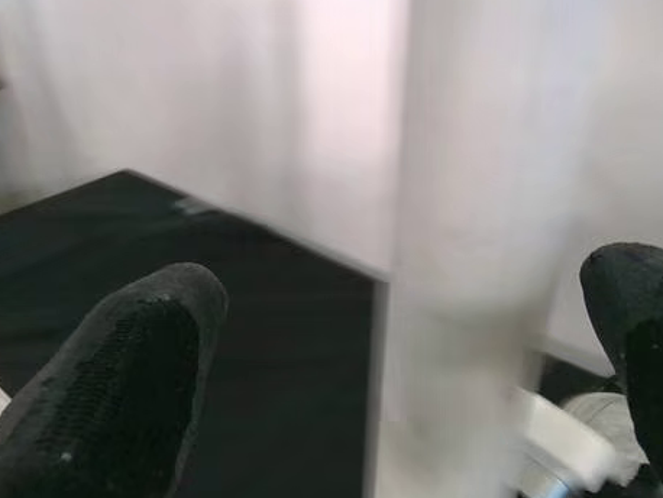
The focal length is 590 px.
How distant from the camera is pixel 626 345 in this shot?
8.3 cm

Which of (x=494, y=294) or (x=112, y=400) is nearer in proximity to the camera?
(x=112, y=400)

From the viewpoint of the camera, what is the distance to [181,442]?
0.078 meters

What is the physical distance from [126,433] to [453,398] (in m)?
0.058

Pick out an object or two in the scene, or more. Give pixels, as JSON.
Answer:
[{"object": "leg", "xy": [491, 200]}]

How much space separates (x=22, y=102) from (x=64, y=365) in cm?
87.2

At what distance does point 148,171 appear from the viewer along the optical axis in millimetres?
745

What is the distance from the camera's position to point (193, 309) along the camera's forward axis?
8.6 cm

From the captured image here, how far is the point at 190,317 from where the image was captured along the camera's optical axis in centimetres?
8.5

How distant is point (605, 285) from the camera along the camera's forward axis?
3.50 inches

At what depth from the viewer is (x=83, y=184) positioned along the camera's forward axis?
2.676ft

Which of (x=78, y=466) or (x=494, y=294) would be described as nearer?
(x=78, y=466)

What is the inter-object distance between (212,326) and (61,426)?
0.108ft

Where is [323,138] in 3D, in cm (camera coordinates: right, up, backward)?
(-0.7, 10.2, -53.7)

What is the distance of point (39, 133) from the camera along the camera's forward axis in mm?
822

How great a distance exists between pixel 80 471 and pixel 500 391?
0.226ft

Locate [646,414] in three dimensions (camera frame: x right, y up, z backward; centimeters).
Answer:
(4.3, -2.3, -7.9)

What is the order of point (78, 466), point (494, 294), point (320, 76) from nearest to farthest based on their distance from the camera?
point (78, 466) → point (494, 294) → point (320, 76)
